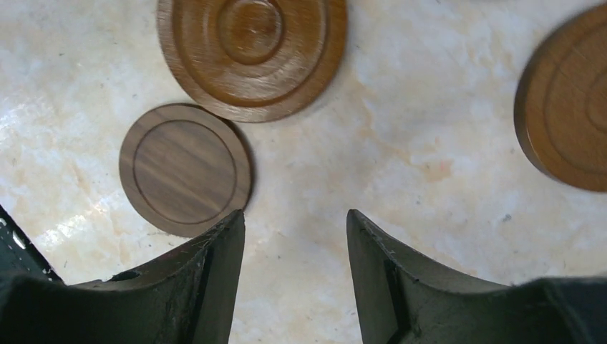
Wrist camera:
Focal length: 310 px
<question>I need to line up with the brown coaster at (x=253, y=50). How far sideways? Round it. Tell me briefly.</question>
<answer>About 1 inch to the left, I think.</answer>
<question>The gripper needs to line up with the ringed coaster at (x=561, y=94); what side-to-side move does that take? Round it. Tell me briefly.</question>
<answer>Roughly 6 inches to the right for the ringed coaster at (x=561, y=94).</answer>
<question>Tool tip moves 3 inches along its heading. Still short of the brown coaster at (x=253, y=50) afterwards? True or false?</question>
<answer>true</answer>
